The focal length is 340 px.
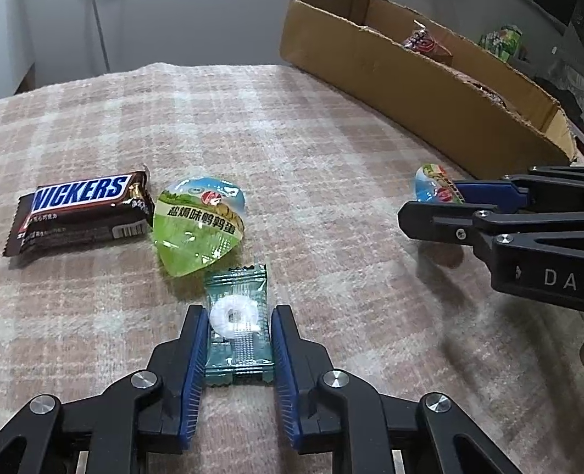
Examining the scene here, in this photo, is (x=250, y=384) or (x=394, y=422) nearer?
(x=394, y=422)

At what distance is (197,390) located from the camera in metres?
0.085

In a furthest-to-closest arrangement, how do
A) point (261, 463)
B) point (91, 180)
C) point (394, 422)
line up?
point (91, 180)
point (261, 463)
point (394, 422)

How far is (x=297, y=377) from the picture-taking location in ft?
0.262

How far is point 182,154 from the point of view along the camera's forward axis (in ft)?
0.562

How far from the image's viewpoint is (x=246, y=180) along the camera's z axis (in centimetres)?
17.1

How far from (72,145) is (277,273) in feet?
0.454

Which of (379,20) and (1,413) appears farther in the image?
(379,20)

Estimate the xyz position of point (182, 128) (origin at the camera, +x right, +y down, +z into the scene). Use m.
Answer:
(-0.063, -0.064, 0.184)

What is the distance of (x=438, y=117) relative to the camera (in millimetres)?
210

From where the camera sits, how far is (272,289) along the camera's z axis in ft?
0.452

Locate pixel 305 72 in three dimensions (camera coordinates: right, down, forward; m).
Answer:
(0.015, -0.138, 0.261)

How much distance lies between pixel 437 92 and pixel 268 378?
0.654 ft

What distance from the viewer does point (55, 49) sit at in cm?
44.1

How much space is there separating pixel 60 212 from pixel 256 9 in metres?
0.594

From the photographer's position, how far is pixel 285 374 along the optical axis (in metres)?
0.083

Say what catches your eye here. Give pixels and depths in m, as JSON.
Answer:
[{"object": "green quail egg pack", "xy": [200, 223], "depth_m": 0.128}, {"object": "plaid cloth", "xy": [301, 127], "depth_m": 0.209}, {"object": "teal mint candy packet", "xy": [238, 330], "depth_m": 0.112}]
